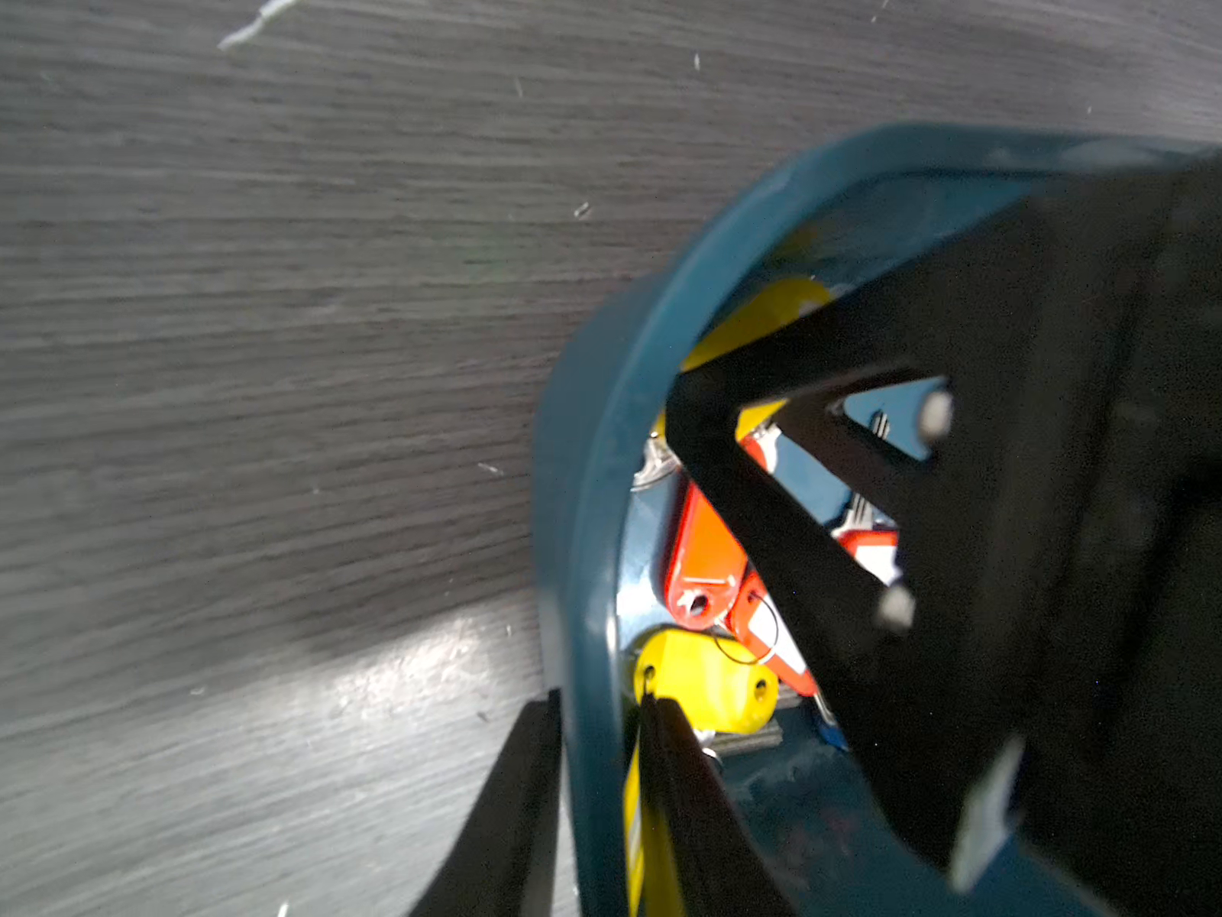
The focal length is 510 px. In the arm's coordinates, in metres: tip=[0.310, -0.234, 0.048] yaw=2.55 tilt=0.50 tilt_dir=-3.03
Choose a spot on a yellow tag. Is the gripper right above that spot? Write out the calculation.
Yellow tag: at (706, 686)
Going straight down, the gripper lands at: (535, 650)
Offset right in the image ≈ 0.037 m
Offset up in the image ≈ -0.009 m
Image right, in the arm's axes = (cos(yaw), sin(yaw)) = (cos(2.55), sin(2.55)) = (-0.830, 0.558)
Image up, in the arm's axes = (-sin(yaw), cos(yaw)) = (-0.558, -0.830)
Move = offset right × image right + offset up × image up = 0.037 × (-0.830, 0.558) + (-0.009) × (-0.558, -0.830) = (-0.026, 0.028) m
Target = tip + move = (0.310, -0.234) + (-0.026, 0.028) = (0.284, -0.206) m
Distance to move = √((-0.026)² + 0.028²) = 0.038 m
Lined up (within 0.02 m)? 0.038 ≥ 0.02, so no
